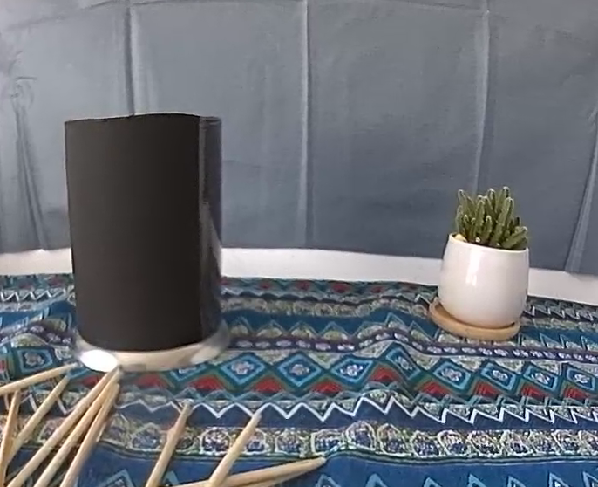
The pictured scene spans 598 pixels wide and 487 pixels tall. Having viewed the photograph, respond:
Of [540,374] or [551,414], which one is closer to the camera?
[551,414]

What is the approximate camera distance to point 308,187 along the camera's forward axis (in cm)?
63.4

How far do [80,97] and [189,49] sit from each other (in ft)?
0.481

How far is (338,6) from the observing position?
0.588 meters

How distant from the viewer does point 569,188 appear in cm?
62.2

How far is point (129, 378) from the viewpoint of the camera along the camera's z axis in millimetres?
316

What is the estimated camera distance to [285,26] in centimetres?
59.4

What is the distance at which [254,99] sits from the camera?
0.613m

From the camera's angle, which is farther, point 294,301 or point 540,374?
point 294,301

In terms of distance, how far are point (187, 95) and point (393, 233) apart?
29.1cm

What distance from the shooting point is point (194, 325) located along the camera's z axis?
34.9 cm

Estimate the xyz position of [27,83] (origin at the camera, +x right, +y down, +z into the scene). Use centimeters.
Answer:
(-33.5, -22.6, 61.1)

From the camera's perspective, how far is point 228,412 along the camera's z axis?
0.920 ft

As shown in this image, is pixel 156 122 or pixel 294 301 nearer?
pixel 156 122

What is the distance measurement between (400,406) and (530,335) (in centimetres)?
20.8

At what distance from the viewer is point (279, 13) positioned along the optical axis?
59.2 centimetres

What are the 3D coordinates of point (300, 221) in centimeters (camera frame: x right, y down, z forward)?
(0.2, -2.7, 64.3)

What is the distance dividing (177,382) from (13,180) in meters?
0.474

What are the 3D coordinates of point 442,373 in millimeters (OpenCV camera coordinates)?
(99, 85, 351)

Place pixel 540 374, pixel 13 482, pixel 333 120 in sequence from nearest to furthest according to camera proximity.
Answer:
pixel 13 482 < pixel 540 374 < pixel 333 120

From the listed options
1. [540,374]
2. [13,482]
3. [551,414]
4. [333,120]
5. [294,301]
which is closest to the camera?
[13,482]

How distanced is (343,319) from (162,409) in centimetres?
20.3

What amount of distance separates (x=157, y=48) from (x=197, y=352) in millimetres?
412
